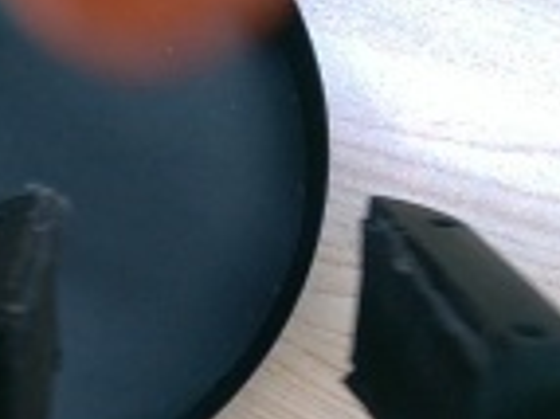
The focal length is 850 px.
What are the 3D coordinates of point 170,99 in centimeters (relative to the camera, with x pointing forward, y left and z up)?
(20.7, 2.7, 2.7)

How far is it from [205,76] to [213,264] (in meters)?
0.046

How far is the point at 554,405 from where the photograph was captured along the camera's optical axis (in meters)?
0.080

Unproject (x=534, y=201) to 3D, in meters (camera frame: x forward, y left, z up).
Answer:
(0.216, -0.060, 0.002)

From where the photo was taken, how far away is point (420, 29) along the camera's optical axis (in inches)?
8.54

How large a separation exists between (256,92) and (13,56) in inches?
2.38

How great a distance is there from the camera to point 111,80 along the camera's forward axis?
0.206 meters

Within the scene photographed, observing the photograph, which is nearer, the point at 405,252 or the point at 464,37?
the point at 405,252

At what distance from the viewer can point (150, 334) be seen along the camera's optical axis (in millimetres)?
203

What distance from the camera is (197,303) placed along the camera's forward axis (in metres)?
0.204

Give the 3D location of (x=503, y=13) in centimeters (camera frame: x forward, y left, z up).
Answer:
(21.9, -5.3, 4.7)

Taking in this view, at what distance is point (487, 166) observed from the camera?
0.216 m

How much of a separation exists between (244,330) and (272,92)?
5.8 centimetres

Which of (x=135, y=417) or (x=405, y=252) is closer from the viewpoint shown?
(x=405, y=252)

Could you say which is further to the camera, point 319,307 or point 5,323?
point 319,307

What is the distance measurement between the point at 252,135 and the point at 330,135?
19mm

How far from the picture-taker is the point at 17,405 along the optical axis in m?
0.076

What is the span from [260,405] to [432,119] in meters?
0.081

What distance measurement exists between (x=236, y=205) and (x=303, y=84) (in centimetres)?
3.3

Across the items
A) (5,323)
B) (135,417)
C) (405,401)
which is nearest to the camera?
(5,323)

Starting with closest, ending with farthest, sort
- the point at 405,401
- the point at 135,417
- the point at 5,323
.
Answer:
the point at 5,323 < the point at 405,401 < the point at 135,417

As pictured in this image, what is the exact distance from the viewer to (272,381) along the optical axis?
0.678 ft

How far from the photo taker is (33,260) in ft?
0.295
